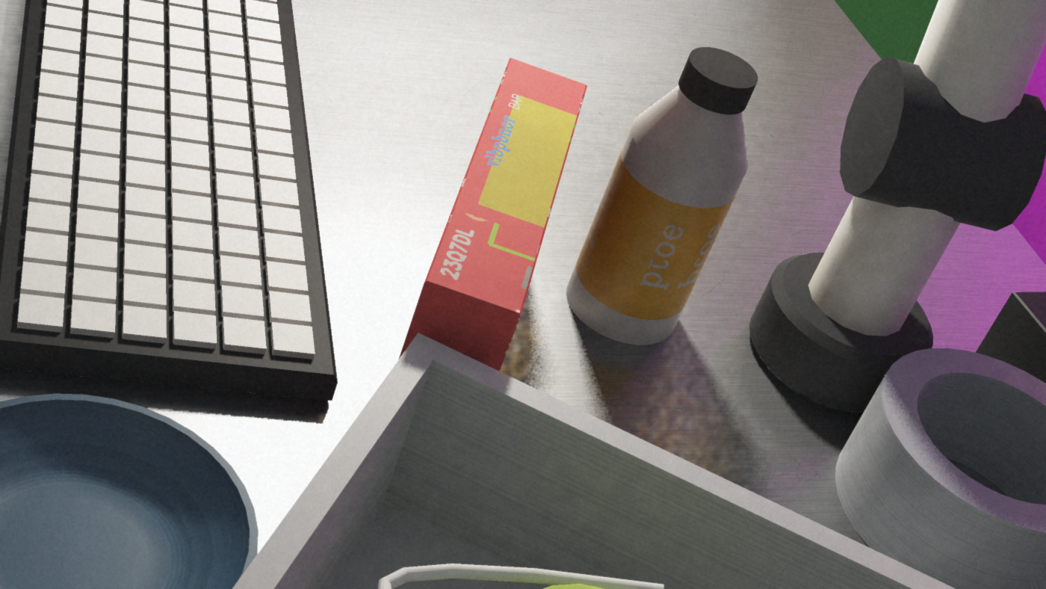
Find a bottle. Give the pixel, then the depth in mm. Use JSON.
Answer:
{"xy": [665, 202], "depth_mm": 691}

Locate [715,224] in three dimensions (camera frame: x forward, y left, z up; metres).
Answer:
(0.706, -0.082, 0.030)

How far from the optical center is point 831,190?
0.894m

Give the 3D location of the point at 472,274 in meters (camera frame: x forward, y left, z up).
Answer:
(0.584, 0.018, 0.007)

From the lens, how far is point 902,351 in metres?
0.732

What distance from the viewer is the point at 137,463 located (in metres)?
0.583

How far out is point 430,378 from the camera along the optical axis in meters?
0.575

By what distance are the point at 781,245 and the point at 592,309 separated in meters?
0.148

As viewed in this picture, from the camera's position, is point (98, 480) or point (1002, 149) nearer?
point (98, 480)

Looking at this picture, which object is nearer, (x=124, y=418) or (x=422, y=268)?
(x=124, y=418)

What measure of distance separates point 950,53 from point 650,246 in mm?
145

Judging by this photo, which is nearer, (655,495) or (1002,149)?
(655,495)

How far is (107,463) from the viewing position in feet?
1.908

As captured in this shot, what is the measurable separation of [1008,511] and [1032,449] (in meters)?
0.082

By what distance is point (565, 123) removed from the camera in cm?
68.3

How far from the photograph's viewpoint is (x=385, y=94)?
2.745 ft

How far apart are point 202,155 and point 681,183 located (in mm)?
209

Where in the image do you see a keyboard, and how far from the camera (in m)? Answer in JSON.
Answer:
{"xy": [163, 200], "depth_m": 0.689}

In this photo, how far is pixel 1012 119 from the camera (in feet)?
2.220
